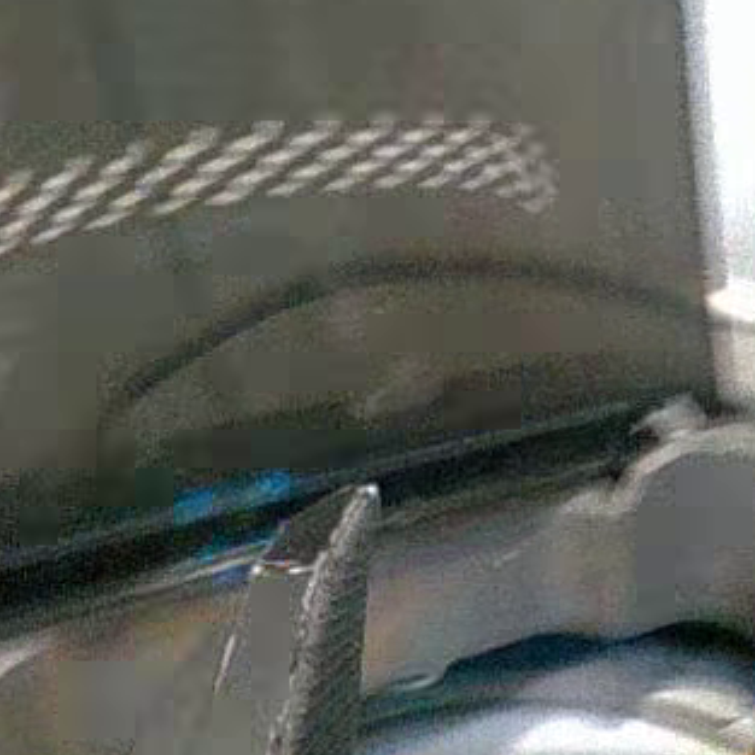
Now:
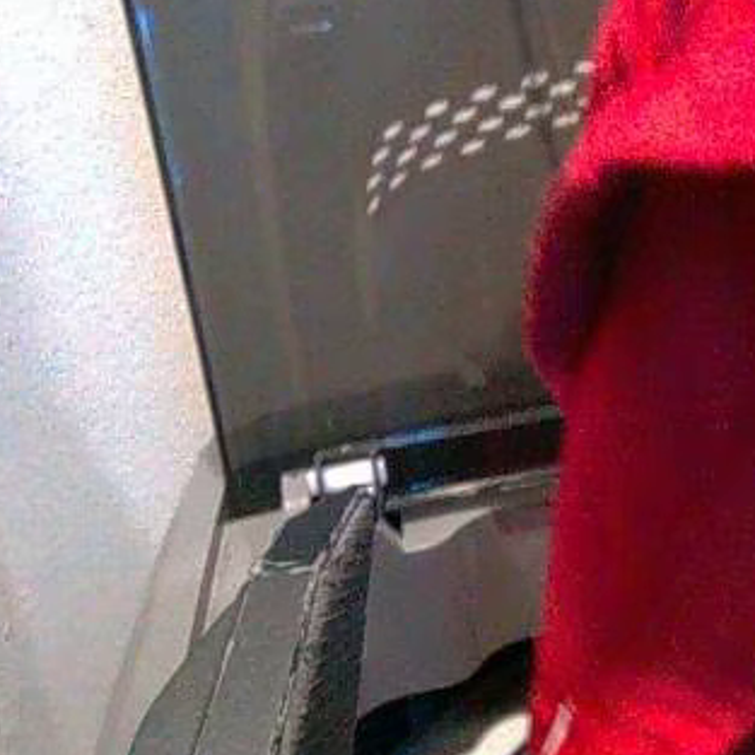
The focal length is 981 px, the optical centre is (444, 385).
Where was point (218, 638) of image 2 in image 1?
on the gripper
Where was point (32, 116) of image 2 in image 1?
out of view
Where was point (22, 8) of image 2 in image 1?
out of view
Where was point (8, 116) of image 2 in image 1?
out of view
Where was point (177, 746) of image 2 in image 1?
on the gripper
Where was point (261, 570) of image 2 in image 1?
on the gripper
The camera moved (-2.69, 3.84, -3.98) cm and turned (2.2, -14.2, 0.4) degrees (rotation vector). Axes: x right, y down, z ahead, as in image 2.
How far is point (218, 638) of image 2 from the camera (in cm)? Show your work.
Same point in image 1: it moves with the camera, so can't triangulate
Depth: about 8.2 cm
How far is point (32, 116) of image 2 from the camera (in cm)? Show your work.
Same point in image 1: out of view, so can't triangulate
Depth: about 57.7 cm
